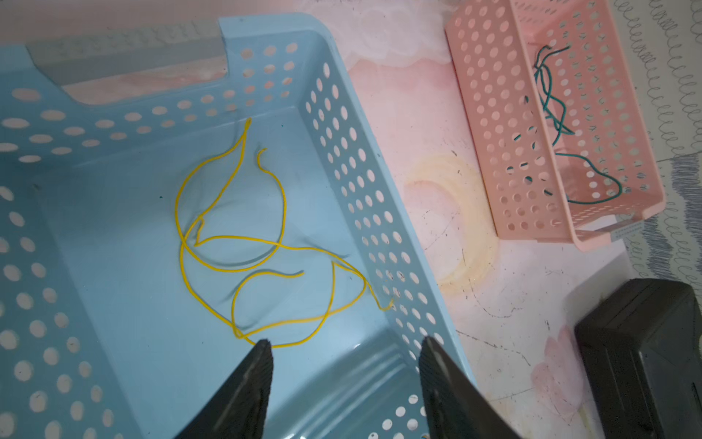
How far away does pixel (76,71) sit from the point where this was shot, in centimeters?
Roughly 11.6 centimeters from the viewpoint.
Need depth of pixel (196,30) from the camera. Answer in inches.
Approximately 5.1 inches.
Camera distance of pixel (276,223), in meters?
Roughly 0.209 meters.
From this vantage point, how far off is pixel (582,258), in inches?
14.5 inches from the camera.
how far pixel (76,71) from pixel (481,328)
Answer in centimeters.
About 37.6 centimeters.
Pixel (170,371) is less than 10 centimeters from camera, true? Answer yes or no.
no
